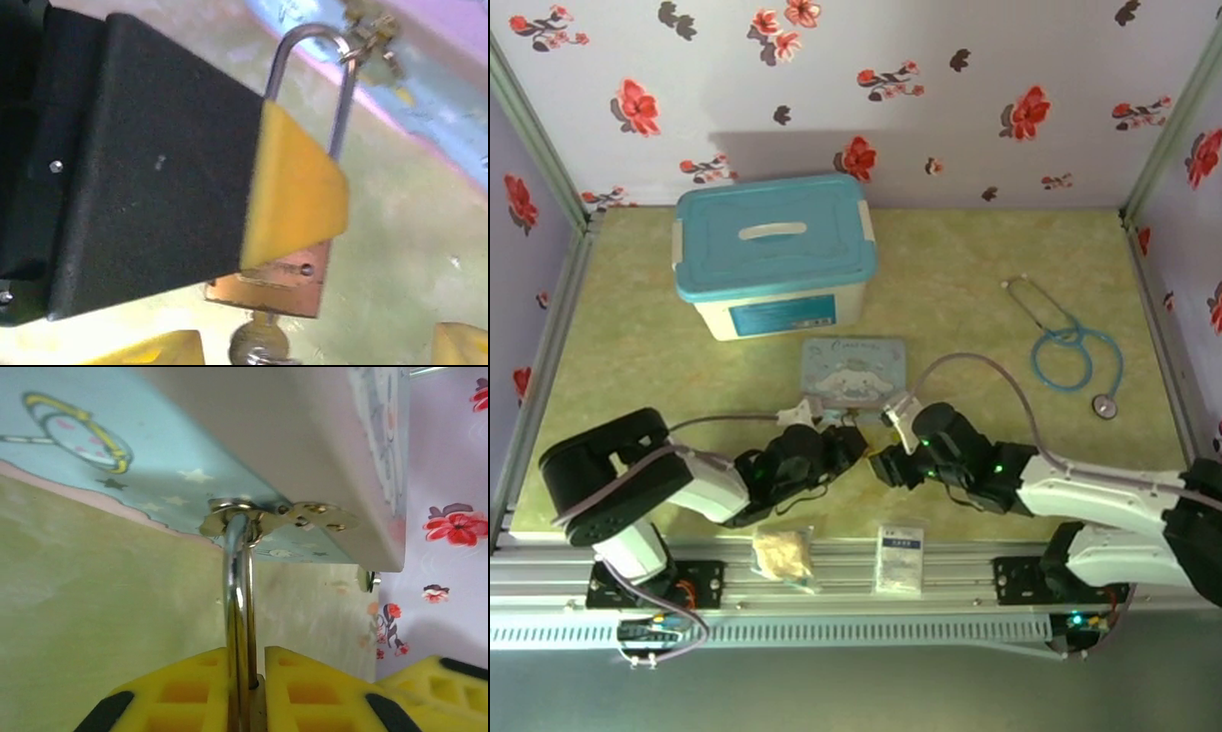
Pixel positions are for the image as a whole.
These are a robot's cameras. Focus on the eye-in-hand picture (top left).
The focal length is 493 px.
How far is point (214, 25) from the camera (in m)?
0.21
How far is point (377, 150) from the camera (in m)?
0.18
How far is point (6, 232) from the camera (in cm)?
9.1
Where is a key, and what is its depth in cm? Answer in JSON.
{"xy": [257, 349], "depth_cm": 13.0}
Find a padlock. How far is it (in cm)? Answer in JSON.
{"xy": [274, 290], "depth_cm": 12.2}
